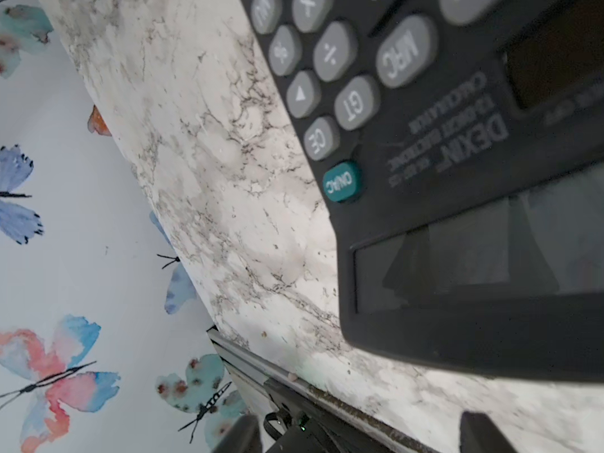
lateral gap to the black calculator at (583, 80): 3.7 cm right.
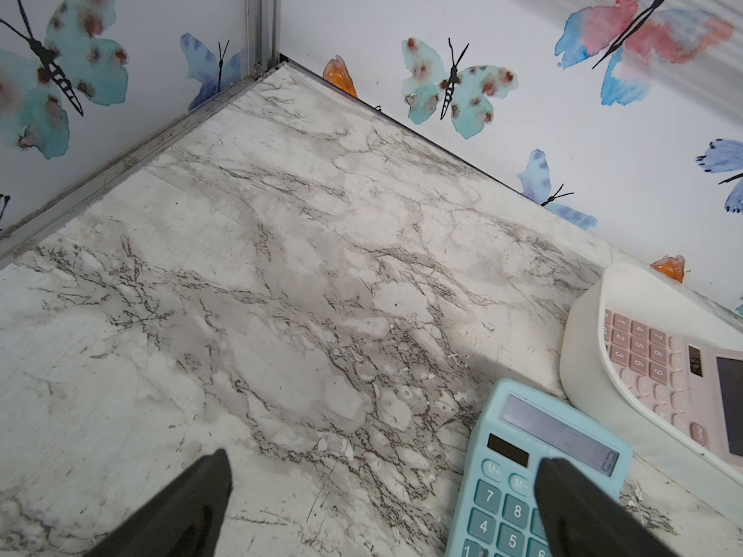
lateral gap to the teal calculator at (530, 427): 10.8 cm right.
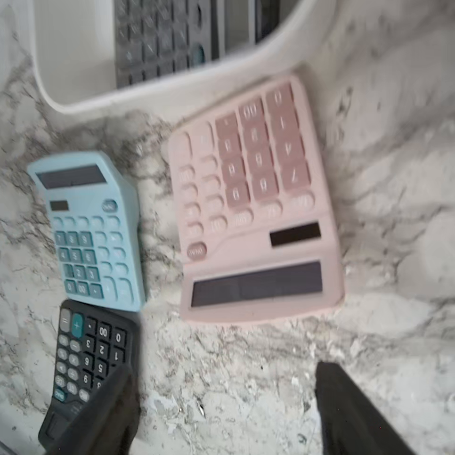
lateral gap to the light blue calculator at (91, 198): 12.1 cm left.
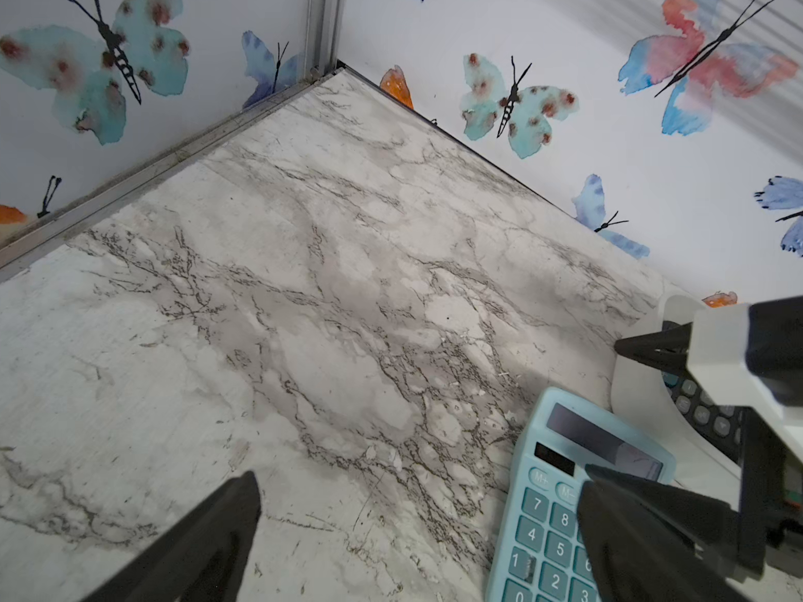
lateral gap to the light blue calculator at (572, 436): 11.4 cm right.
